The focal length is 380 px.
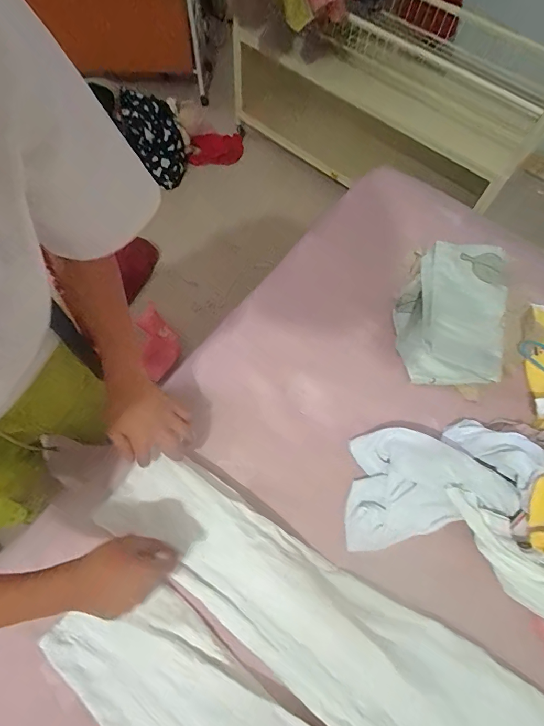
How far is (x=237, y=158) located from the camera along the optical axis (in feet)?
6.323

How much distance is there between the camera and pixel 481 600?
0.568 metres

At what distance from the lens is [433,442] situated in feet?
1.982

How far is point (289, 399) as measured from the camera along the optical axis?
2.268 ft

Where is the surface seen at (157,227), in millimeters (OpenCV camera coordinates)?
(-486, -575, 1619)

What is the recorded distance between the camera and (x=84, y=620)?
0.555 meters

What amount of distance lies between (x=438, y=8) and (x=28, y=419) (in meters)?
1.735

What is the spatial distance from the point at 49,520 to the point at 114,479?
106 mm

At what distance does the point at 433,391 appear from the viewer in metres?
0.686

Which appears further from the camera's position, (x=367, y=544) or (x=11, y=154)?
(x=367, y=544)

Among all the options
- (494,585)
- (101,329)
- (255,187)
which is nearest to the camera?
(101,329)

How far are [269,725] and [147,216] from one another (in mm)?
659

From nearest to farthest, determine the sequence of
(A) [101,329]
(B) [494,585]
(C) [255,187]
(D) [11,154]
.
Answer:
1. (D) [11,154]
2. (A) [101,329]
3. (B) [494,585]
4. (C) [255,187]

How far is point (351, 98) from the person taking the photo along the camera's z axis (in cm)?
137.6

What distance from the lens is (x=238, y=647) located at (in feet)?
1.821

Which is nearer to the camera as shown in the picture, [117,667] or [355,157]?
[117,667]

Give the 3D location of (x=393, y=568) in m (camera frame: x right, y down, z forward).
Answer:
(0.188, 0.317, 0.589)

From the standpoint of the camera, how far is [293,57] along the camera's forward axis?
1495 mm

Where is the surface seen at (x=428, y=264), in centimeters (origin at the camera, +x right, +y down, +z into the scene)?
(31.2, -19.6, 76.0)

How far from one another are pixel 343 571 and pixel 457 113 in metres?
1.365

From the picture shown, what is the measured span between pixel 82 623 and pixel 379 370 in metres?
0.616

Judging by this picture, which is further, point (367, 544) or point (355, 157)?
point (355, 157)

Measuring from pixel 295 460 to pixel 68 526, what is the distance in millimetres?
375
